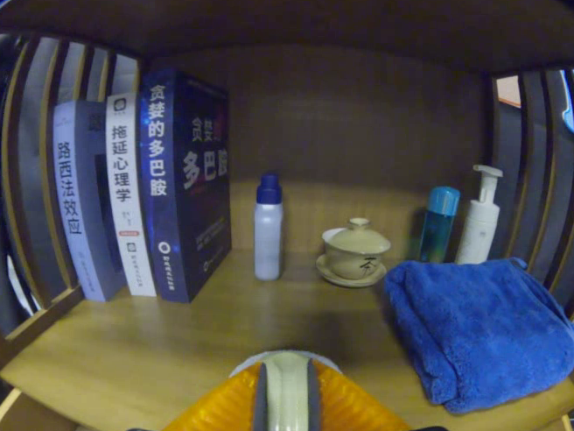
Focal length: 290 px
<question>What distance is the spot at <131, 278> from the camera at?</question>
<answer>27.7 centimetres</answer>
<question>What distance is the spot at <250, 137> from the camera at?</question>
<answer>38.5 centimetres</answer>
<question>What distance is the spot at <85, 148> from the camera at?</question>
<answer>22.5 centimetres</answer>
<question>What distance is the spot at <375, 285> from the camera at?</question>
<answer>32.8 centimetres</answer>
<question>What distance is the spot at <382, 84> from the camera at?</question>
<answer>35.2 centimetres</answer>
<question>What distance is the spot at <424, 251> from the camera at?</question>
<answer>33.7 centimetres</answer>
